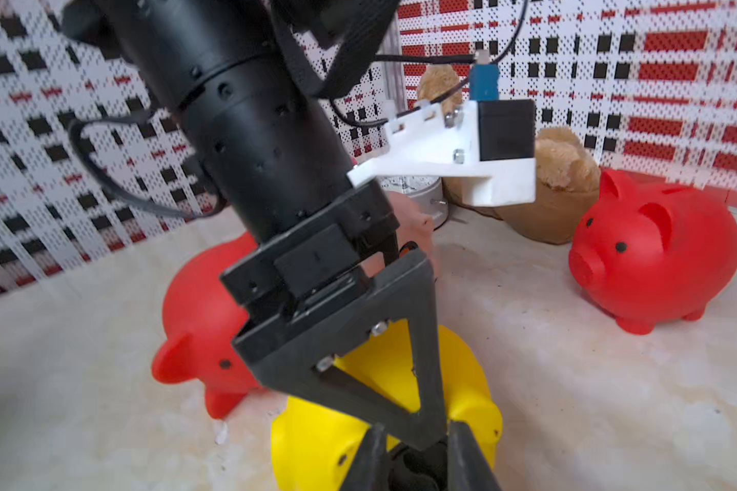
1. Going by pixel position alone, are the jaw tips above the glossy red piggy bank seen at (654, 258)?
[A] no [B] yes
[A]
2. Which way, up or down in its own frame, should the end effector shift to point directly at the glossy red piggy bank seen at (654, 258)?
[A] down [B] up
[A]
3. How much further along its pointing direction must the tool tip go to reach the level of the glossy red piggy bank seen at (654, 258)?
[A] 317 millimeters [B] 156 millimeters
[B]
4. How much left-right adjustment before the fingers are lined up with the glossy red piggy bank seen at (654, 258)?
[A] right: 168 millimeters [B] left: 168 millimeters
[A]
